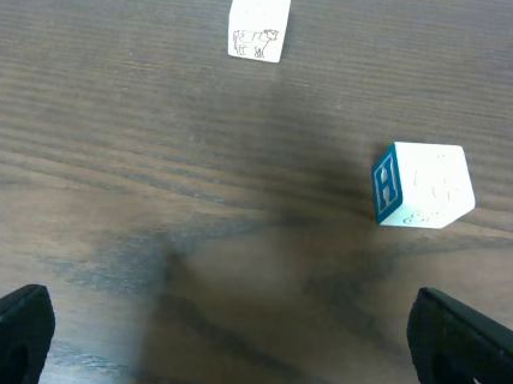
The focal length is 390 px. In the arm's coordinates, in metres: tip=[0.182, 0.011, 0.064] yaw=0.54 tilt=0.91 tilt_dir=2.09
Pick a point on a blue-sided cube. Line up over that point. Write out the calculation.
Blue-sided cube: pixel (386, 177)
Going straight down, the gripper lands at: (219, 331)
Error right in the picture ≈ 0.075 m
Error up in the picture ≈ 0.065 m
Picture right, in the arm's axes = (cos(yaw), sin(yaw)) = (cos(0.54), sin(0.54)) = (0.858, 0.514)
Picture up, in the arm's axes = (-sin(yaw), cos(yaw)) = (-0.514, 0.858)
Move = error right × picture right + error up × picture up = 0.075 × (0.858, 0.514) + 0.065 × (-0.514, 0.858) = (0.031, 0.094) m
New position = tip + move = (0.182, 0.011) + (0.031, 0.094) = (0.213, 0.105) m
Distance to move = √(0.031² + 0.094²) = 0.099 m
Lined up before the move (within 0.02 m)? 0.099 ≥ 0.02, so no
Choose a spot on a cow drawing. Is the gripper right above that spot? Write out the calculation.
Cow drawing: pixel (246, 39)
Going straight down, the gripper lands at: (219, 331)
Error right in the picture ≈ 0.012 m
Error up in the picture ≈ 0.147 m
Picture right, in the arm's axes = (cos(yaw), sin(yaw)) = (cos(0.54), sin(0.54)) = (0.858, 0.514)
Picture up, in the arm's axes = (-sin(yaw), cos(yaw)) = (-0.514, 0.858)
Move = error right × picture right + error up × picture up = 0.012 × (0.858, 0.514) + 0.147 × (-0.514, 0.858) = (-0.065, 0.132) m
New position = tip + move = (0.182, 0.011) + (-0.065, 0.132) = (0.117, 0.143) m
Distance to move = √((-0.065)² + 0.132²) = 0.147 m
Lined up (within 0.02 m)? 0.147 ≥ 0.02, so no
